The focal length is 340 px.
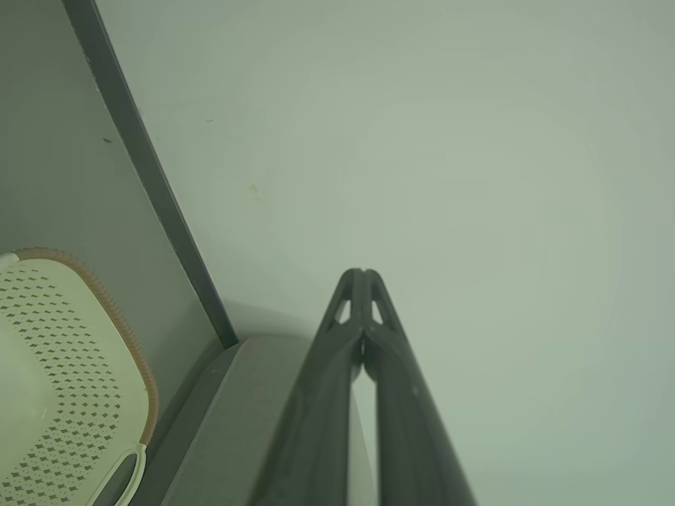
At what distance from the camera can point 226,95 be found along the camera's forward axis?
1.785 feet

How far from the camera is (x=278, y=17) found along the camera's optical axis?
0.477 metres

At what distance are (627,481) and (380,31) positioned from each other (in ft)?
4.516

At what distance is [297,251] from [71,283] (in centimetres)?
37.1

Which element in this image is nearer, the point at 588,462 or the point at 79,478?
the point at 79,478

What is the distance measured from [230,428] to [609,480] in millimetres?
1140

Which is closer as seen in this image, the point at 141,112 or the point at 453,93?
the point at 453,93

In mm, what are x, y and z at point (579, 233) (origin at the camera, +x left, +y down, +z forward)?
(-417, -34, 555)

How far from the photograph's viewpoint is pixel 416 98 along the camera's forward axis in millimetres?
500

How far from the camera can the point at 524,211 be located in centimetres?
55.7

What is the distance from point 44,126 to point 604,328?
1010mm

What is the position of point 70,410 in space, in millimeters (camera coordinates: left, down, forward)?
(364, 215, 460)

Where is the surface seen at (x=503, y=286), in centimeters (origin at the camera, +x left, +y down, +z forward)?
(-32.3, 6.5, 63.9)

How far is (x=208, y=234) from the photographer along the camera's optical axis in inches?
27.24

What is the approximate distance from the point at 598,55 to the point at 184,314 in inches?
33.32

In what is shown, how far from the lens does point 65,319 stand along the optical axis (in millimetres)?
411

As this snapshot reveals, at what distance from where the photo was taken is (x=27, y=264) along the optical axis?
35.5cm

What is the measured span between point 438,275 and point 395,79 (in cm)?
35.3

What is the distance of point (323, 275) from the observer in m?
0.701

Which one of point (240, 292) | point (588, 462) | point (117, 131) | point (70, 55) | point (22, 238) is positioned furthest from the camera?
point (588, 462)

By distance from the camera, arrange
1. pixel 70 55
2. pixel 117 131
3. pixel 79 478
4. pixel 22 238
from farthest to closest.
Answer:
1. pixel 117 131
2. pixel 70 55
3. pixel 22 238
4. pixel 79 478

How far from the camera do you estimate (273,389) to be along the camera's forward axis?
2.162 ft

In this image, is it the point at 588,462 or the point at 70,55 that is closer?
the point at 70,55
